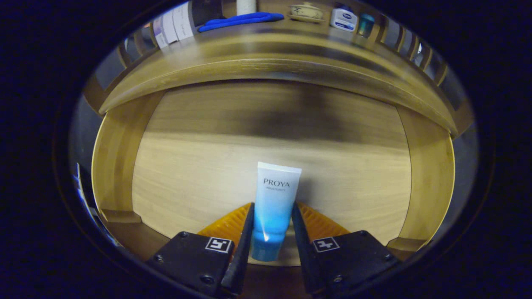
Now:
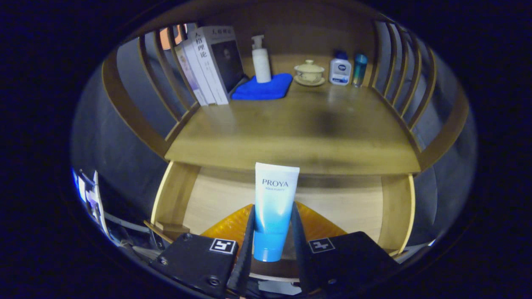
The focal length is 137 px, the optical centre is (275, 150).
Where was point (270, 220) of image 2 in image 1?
moved
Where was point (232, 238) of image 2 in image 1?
on the gripper
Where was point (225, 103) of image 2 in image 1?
[189, 36]
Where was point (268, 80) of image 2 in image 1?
[252, 11]
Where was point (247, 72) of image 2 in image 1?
[226, 14]
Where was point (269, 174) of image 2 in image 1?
moved
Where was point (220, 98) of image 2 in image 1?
[184, 32]
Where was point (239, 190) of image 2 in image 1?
[189, 149]
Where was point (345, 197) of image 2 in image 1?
[370, 161]
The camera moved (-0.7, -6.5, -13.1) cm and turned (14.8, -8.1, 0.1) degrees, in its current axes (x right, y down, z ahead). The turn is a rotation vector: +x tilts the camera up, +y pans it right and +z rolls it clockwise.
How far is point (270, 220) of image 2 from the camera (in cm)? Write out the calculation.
Same point in image 1: it moved, so can't triangulate
Estimated depth ≈ 11.8 cm
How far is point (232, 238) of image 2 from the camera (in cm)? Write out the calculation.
Same point in image 1: it moves with the camera, so can't triangulate
Estimated depth ≈ 7.2 cm
